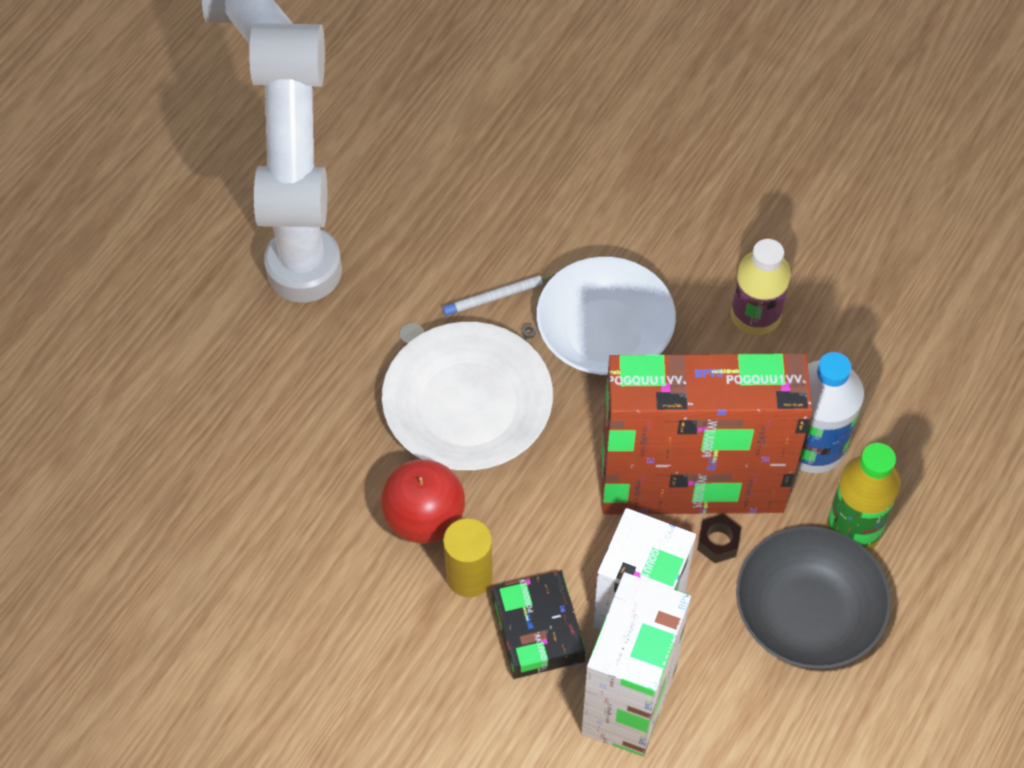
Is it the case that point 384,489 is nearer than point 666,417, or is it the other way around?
point 666,417

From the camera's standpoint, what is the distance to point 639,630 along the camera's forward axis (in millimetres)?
1607

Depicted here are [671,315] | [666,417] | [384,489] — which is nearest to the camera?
[666,417]

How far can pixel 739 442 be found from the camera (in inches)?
67.82

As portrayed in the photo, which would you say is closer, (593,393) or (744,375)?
(744,375)

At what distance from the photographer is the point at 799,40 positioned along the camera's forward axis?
2.15 metres

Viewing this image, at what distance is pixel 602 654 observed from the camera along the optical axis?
5.238 feet

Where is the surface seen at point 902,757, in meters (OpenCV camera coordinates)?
(0.358, 0.342, 1.728)

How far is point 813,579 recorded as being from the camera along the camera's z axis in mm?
1812

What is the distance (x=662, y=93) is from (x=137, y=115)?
586 mm

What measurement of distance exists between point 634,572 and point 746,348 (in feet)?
1.18

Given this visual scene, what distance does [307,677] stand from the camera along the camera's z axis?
176.9 centimetres

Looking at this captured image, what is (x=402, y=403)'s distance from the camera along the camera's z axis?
1.90 meters

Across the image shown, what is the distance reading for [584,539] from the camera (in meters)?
1.84

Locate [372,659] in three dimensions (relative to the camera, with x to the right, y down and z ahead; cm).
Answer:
(-13.1, 26.0, 177.7)

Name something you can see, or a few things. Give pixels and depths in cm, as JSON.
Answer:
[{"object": "cylinder", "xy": [468, 557], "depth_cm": 173.9}]

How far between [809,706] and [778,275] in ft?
1.40

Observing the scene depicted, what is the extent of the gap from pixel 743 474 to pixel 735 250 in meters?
0.32
